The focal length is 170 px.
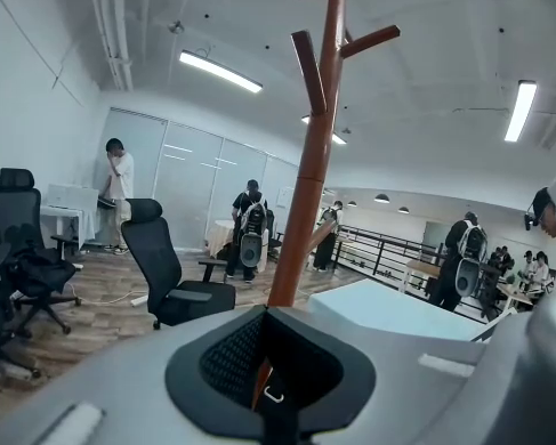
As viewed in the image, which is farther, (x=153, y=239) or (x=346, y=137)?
(x=346, y=137)

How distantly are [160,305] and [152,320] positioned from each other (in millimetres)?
568

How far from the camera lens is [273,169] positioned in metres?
4.11

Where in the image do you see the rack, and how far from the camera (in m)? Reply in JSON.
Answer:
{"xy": [313, 163], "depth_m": 0.186}

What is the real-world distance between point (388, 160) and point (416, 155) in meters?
0.69

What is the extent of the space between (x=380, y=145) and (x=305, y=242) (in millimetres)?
5104

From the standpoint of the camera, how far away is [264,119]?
3.63 meters

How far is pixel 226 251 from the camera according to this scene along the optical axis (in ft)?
9.65

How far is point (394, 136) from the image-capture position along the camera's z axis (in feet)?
12.12

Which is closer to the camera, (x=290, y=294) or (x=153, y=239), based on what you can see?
(x=290, y=294)

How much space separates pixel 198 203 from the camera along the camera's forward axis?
3.15 meters

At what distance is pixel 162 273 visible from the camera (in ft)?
3.36

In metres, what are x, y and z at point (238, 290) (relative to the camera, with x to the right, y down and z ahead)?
(-0.545, 0.942, 2.239)

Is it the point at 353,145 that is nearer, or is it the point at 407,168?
the point at 407,168

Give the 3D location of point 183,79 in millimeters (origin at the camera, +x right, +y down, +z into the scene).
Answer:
(-1709, -2666, 2362)

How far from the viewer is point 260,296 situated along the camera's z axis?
2.23 metres

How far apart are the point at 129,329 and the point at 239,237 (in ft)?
5.50

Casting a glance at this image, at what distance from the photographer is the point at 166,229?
1.24 metres
